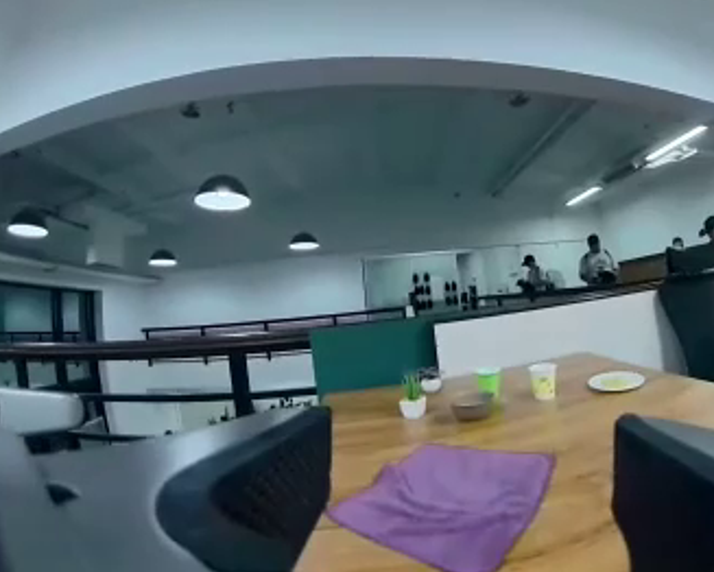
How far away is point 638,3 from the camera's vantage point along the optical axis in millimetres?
1257

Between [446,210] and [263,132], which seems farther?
[446,210]

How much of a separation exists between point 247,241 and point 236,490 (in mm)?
6751

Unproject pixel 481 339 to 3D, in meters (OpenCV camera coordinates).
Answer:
(0.443, 0.205, 1.140)

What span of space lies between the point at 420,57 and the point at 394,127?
9.820 ft

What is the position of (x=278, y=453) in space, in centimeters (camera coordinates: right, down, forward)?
(-1.9, 3.6, 7.2)

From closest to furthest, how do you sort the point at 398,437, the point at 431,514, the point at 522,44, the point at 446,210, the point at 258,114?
the point at 431,514, the point at 398,437, the point at 522,44, the point at 258,114, the point at 446,210

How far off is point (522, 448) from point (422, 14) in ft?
6.192

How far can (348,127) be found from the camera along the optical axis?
411.4 cm

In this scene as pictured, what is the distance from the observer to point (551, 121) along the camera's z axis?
361.7 cm

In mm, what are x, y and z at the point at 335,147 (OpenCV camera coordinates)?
(-382, -1951, 4596)

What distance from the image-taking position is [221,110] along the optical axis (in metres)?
3.693

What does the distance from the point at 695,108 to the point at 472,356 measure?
2.351 m

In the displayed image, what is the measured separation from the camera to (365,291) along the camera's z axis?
628.5 cm

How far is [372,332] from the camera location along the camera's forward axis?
1237 mm

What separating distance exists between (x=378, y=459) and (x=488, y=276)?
549.8 cm

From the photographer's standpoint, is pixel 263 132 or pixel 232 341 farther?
pixel 263 132

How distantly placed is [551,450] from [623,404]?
0.834 feet

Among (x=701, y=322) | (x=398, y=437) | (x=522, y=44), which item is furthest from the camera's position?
(x=522, y=44)

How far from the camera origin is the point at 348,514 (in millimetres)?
463

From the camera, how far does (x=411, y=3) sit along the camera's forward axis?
136.6 centimetres

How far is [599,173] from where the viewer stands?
4564 mm
